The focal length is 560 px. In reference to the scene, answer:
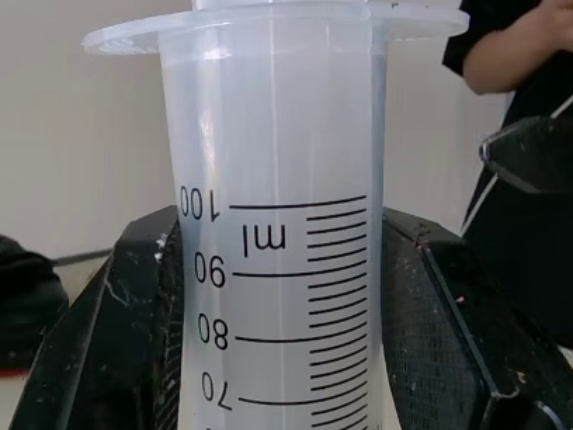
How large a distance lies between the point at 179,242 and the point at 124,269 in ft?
0.05

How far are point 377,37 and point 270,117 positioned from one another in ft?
0.07

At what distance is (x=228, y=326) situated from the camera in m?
0.09

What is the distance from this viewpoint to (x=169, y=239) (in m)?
0.09

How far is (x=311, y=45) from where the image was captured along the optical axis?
0.264 feet

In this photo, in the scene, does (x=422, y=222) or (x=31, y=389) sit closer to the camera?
(x=31, y=389)

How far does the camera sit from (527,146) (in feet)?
0.71

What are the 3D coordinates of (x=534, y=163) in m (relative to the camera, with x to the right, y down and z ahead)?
(0.093, -0.020, 0.219)

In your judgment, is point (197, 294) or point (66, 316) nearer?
point (66, 316)

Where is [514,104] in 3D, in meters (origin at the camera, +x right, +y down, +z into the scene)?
(0.347, -0.171, 0.875)

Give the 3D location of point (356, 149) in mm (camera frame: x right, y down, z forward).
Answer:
(10, -10, 86)

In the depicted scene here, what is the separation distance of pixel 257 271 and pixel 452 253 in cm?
2.8

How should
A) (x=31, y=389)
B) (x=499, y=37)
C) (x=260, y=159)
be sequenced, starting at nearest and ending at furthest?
(x=31, y=389) < (x=260, y=159) < (x=499, y=37)

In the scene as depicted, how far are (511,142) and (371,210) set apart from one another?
14.1 centimetres

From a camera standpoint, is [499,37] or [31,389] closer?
[31,389]

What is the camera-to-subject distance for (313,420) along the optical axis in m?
0.09

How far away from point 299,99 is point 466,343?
0.130 ft

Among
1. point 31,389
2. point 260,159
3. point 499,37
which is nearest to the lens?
point 31,389

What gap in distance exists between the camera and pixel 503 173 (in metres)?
0.21

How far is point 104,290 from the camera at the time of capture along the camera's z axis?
2.84 inches

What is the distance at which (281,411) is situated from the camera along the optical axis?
0.298 ft

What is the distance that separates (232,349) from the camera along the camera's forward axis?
0.09m

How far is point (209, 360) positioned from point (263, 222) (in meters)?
0.03
